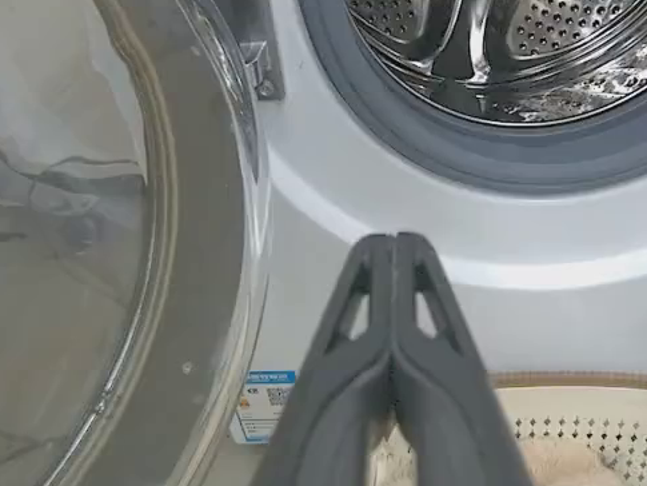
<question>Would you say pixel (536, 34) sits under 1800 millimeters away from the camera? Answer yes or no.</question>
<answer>Yes.</answer>
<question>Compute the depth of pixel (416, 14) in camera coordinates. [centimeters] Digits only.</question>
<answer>77.9</answer>
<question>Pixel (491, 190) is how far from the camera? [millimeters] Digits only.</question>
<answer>486</answer>
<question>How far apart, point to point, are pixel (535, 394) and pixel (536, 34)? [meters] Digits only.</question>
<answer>0.427</answer>
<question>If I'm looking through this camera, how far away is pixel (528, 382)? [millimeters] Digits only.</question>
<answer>548</answer>
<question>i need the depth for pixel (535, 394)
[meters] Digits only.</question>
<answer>0.554</answer>
